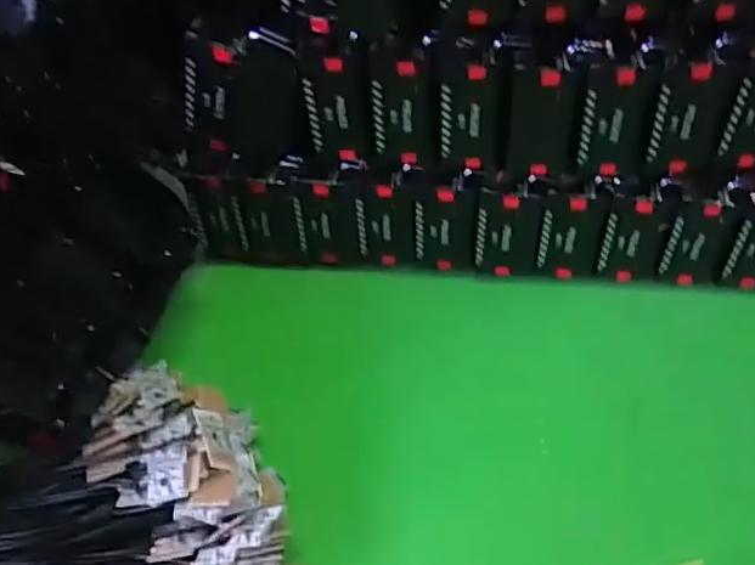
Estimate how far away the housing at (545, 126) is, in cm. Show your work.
Edges: (547, 65), (536, 173)
True span ≈ 8.6 cm
Apparent span = sqrt((547 - 536)^2 + (173 - 65)^2) = 109 px
Focal length ≈ 690 px
Distance = focal length * true span / apparent span = 690 * 8.6 / 109 = 54.4 cm
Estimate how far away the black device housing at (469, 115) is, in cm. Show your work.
Edges: (473, 60), (470, 169)
True span ≈ 8.7 cm
Apparent span = sqrt((473 - 470)^2 + (169 - 60)^2) = 109 px
Distance = focal length * true span / apparent span = 690 * 8.7 / 109 = 55.1 cm
